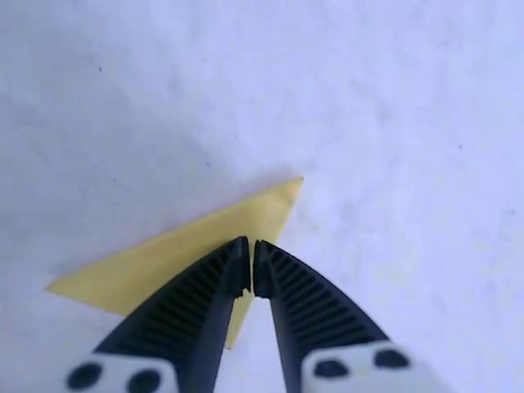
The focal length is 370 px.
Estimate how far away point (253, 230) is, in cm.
13.7
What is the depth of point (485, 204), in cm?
14.4
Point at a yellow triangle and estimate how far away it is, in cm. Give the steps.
Position in the image: (164, 263)
Endpoints: (81, 301), (292, 204)
Apparent size = sqrt((292 - 81)^2 + (301 - 204)^2) = 232 px
Actual size: about 8.6 cm
Depth = focal length * actual size / apparent size = 370 * 8.6 / 232 = 13.7 cm
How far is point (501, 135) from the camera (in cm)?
13.9
